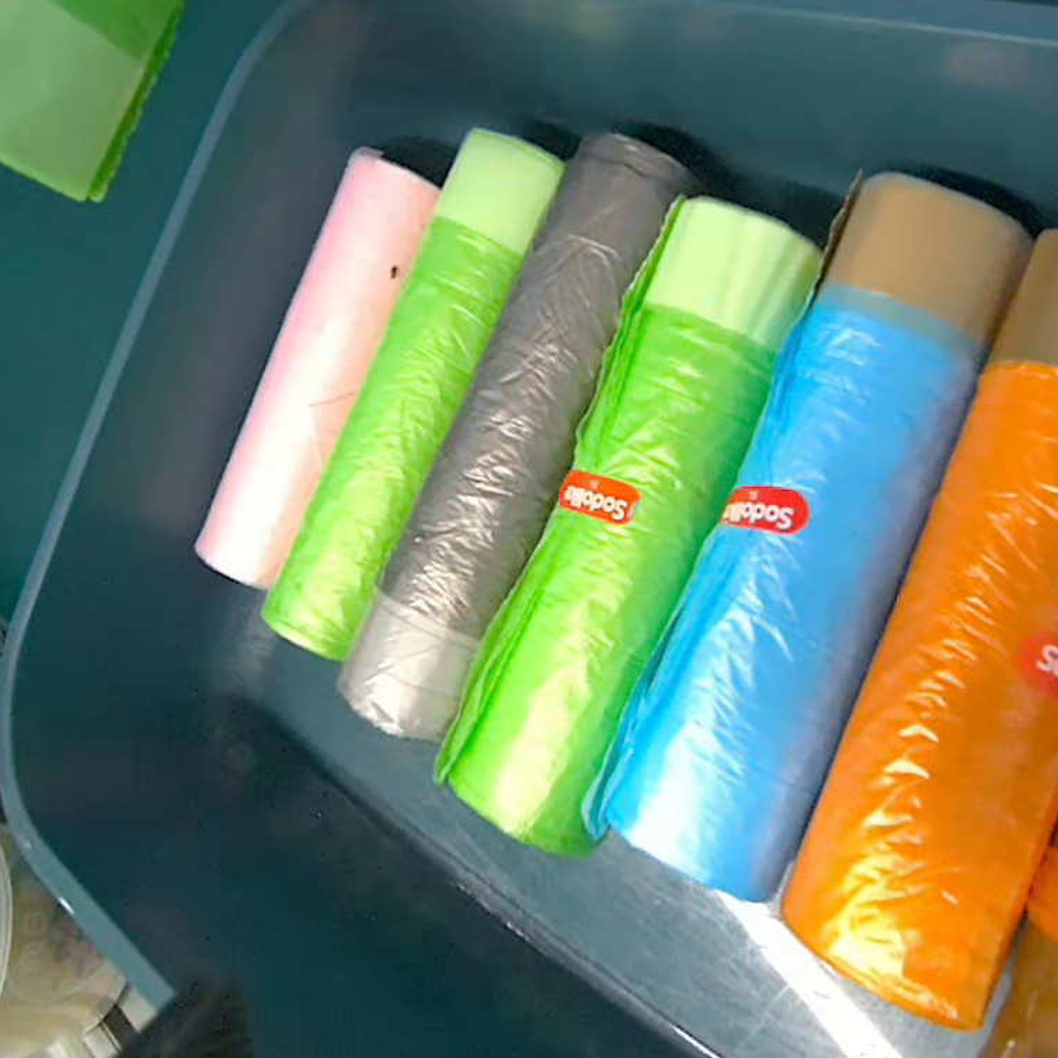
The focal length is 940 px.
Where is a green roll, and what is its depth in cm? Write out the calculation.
Pixel: (731, 272)
Endpoints: (504, 829), (746, 212)
Apparent size = sqrt((746 - 504)^2 + (829 - 212)^2) = 663 px
Actual size: about 14.6 cm
Depth = focal length * actual size / apparent size = 940 * 14.6 / 663 = 20.7 cm
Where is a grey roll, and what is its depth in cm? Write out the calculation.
Pixel: (489, 494)
Endpoints: (382, 729), (645, 144)
Apparent size = sqrt((645 - 382)^2 + (729 - 144)^2) = 641 px
Actual size: about 15.4 cm
Depth = focal length * actual size / apparent size = 940 * 15.4 / 641 = 22.6 cm
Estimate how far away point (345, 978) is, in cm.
24.3
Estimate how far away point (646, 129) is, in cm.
26.7
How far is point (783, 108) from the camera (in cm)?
22.8
